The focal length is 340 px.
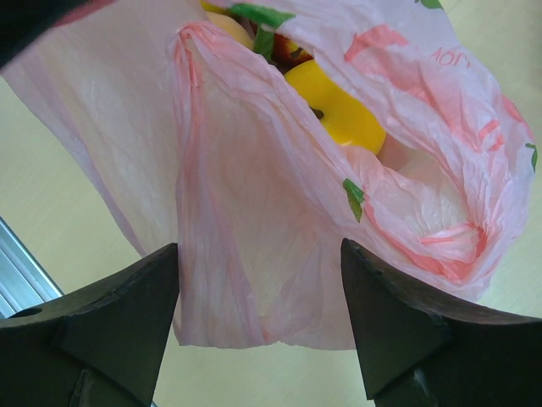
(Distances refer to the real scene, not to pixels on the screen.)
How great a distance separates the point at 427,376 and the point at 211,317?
102 millimetres

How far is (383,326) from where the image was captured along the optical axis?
0.09m

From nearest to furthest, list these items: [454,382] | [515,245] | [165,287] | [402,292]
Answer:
[454,382] → [402,292] → [165,287] → [515,245]

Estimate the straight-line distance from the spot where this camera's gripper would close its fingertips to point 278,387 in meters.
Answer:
0.17

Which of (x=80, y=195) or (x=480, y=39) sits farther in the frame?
(x=80, y=195)

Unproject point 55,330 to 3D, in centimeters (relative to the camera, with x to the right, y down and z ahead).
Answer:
(-4.1, 2.4, 6.3)

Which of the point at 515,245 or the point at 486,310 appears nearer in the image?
the point at 486,310

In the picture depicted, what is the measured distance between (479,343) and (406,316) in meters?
0.03

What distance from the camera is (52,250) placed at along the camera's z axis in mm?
301

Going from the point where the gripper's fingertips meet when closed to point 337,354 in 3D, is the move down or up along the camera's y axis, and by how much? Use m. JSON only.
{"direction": "down", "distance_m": 0.093}

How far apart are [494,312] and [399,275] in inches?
1.19

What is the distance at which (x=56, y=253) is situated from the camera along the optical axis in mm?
301

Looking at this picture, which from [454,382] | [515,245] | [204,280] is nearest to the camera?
[454,382]

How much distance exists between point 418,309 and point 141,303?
7.9 cm

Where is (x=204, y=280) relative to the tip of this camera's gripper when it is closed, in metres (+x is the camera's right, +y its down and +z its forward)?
(-0.025, 0.013, -0.002)

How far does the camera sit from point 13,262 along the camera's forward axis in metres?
0.31

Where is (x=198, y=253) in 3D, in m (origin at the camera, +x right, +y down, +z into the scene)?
(-0.032, 0.021, 0.146)

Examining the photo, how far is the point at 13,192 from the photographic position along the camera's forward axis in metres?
0.31

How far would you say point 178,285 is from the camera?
141mm

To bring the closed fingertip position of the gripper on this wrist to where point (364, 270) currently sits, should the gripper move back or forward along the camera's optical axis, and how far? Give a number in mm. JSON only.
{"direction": "back", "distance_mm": 38}

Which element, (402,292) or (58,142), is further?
(58,142)

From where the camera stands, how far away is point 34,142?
12.08 inches

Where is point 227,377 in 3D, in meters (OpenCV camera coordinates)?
(-0.037, 0.138, 0.268)

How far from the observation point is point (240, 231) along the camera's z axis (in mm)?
151

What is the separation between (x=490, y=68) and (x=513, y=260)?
0.449ft

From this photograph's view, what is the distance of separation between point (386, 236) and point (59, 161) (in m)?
0.29

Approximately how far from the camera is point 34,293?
0.30 meters
